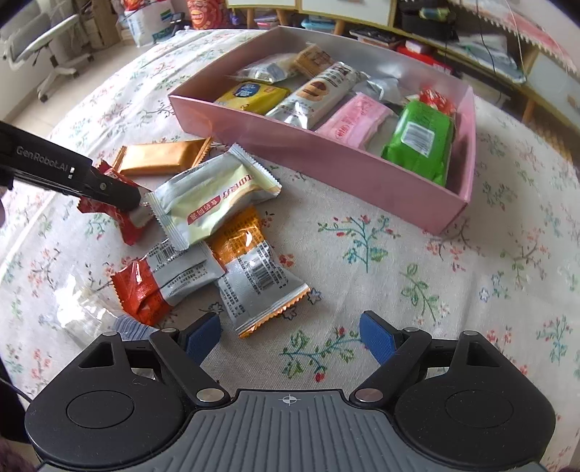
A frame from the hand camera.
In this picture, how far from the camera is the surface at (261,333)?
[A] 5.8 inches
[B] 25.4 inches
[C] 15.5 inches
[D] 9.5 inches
A
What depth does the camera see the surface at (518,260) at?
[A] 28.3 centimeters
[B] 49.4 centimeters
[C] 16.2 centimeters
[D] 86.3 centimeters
C
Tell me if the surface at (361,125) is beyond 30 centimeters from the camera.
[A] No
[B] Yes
A
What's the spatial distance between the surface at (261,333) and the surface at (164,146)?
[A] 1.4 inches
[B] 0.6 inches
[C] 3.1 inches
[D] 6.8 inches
D
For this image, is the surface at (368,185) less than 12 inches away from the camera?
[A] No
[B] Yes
B
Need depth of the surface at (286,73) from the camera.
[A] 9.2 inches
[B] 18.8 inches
A
